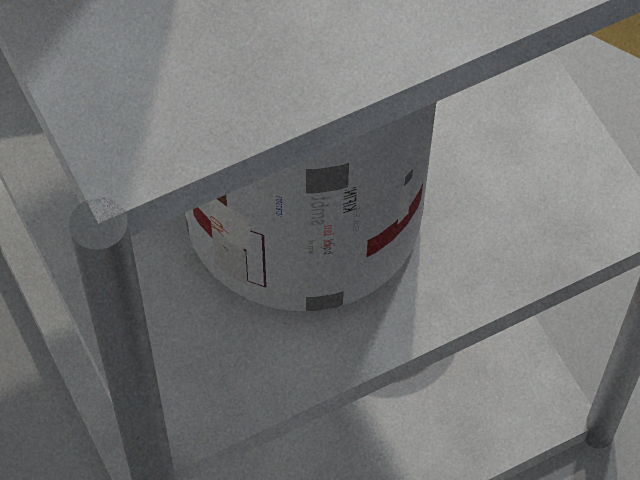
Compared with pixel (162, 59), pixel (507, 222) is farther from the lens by 18.7 cm.
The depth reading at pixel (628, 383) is 74.4 cm.
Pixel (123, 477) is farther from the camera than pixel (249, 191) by 23.9 cm.
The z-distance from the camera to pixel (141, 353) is 49.0 cm.
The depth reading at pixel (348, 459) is 79.3 cm.
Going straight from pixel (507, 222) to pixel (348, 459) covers 19.2 cm.
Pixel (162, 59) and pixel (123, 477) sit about 36.9 cm from each other.
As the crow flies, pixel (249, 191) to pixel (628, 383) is 25.7 cm.
